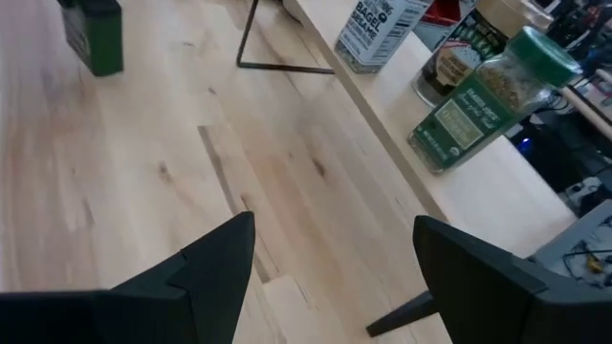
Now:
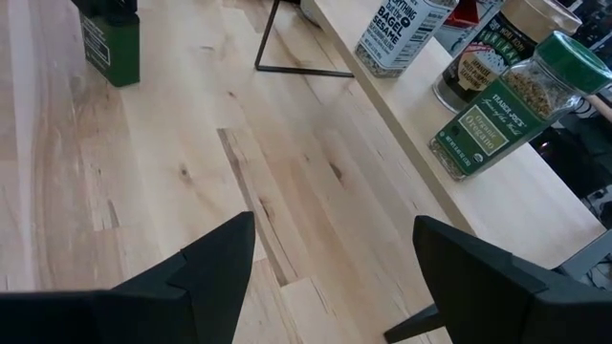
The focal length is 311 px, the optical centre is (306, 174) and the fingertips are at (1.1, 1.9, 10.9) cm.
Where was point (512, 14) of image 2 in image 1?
[486, 11]
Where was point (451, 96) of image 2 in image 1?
[430, 91]
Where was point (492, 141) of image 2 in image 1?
[468, 135]
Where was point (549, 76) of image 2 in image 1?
[520, 70]
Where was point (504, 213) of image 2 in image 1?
[481, 206]
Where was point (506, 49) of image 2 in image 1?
[481, 44]
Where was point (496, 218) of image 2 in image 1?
[474, 211]
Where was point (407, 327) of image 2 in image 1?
[390, 320]
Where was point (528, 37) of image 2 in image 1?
[501, 33]
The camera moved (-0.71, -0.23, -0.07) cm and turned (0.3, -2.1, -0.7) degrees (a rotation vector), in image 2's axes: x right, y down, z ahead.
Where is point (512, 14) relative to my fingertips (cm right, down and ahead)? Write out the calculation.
In image 1: (486, 11)
Lens distortion: small
Corrected for the turn = (486, 11) rotated by (-0.3, 2.1, 0.7) degrees = (503, 12)
Parallax in x = 503 - 512 = -9 px, too small to triangulate
Depth by eye ≈ 25.6 cm
Right of the camera ≈ 17.1 cm
Down from the camera ≈ -13.3 cm
From the fingertips = (right, down, depth) - fingertips = (17.1, -13.3, 25.6) - (1.1, 1.9, 10.9) = (16.0, -15.2, 14.7) cm
Between the fingers? no
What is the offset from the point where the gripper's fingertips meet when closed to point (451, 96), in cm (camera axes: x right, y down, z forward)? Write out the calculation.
In image 1: (430, 91)
Lens distortion: small
Corrected for the turn = (430, 91) rotated by (-0.3, 2.1, 0.7) degrees = (444, 93)
Parallax in x = 444 - 451 = -7 px, too small to triangulate
Depth by eye ≈ 30.8 cm
Right of the camera ≈ 14.5 cm
Down from the camera ≈ -7.8 cm
From the fingertips = (right, down, depth) - fingertips = (14.5, -7.8, 30.8) - (1.1, 1.9, 10.9) = (13.4, -9.7, 19.9) cm
Between the fingers? no
